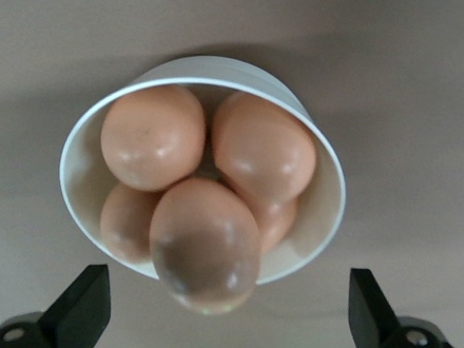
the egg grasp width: 4 centimetres
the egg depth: 15 centimetres
